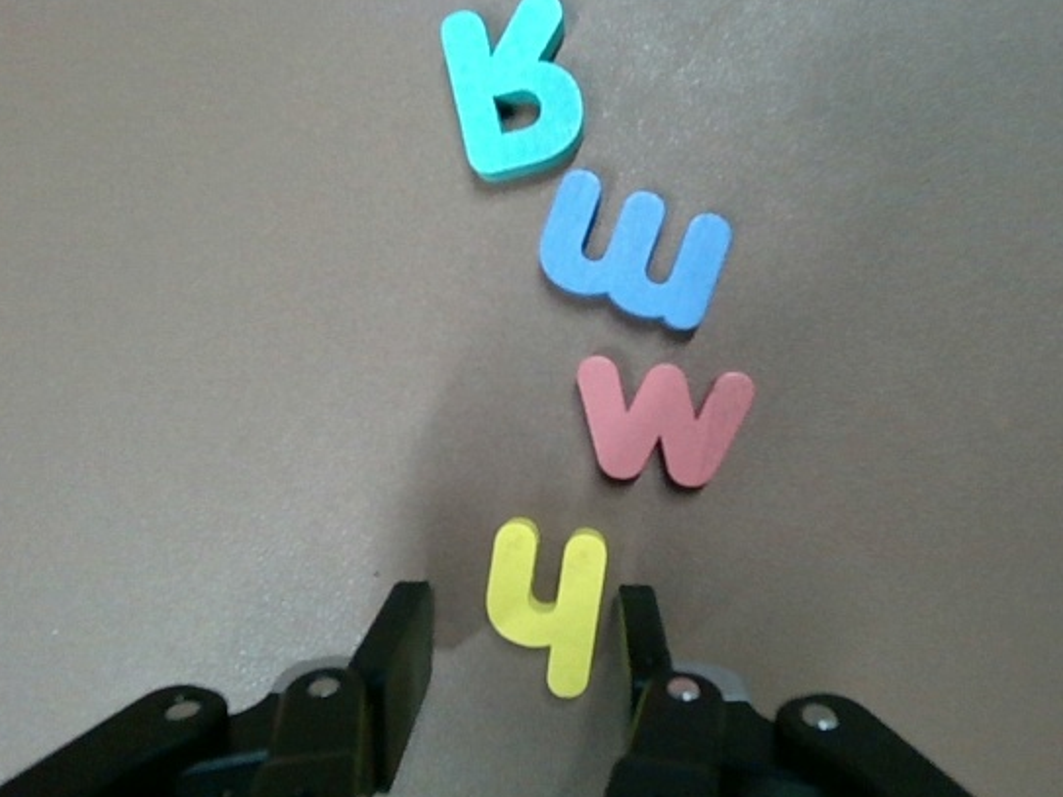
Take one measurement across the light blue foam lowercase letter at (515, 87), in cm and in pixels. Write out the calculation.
Real size: about 3.0 cm
Edges: (503, 31), (534, 173)
Apparent size = sqrt((534 - 503)^2 + (173 - 31)^2) = 145 px
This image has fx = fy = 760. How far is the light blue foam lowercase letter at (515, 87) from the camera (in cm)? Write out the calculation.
Depth = focal length * real size / apparent size = 760 * 3.0 / 145 = 15.7 cm
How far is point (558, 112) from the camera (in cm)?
15.5
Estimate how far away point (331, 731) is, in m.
0.10
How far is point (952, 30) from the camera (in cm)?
15.7
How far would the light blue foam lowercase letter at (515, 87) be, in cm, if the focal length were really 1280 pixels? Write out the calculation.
Depth = focal length * real size / apparent size = 1280 * 3.0 / 145 = 26.5 cm
